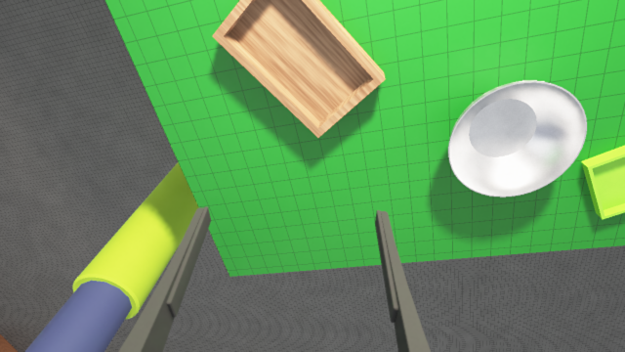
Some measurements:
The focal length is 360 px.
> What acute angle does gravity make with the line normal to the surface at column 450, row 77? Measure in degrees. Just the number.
0
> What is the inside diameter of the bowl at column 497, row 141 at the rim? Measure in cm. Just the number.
10
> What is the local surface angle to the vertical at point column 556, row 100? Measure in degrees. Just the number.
39
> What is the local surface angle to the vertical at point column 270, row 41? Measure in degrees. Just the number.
90
